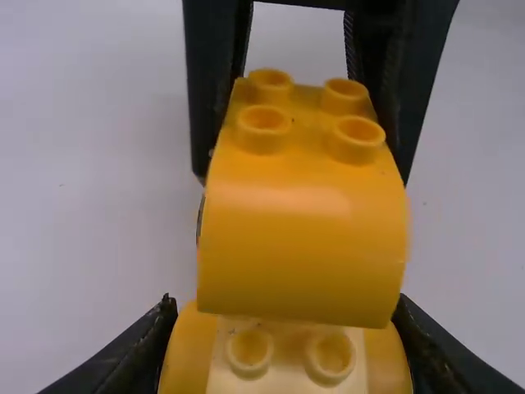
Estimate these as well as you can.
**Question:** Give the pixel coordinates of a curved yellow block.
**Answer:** (303, 246)

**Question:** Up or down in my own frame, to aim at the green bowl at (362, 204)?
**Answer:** No green bowl visible

